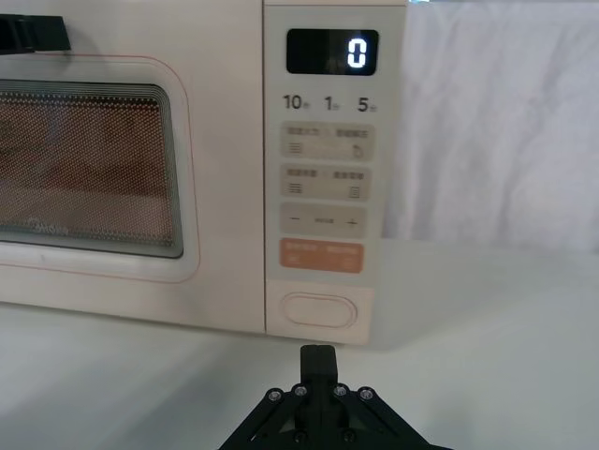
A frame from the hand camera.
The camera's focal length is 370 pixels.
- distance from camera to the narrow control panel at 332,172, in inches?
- about 9.3 in
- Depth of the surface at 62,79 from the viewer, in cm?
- about 24.1 cm
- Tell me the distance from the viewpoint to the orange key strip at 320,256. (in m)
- about 0.260 m
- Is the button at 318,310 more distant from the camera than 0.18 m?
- yes
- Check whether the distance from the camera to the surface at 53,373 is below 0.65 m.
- yes
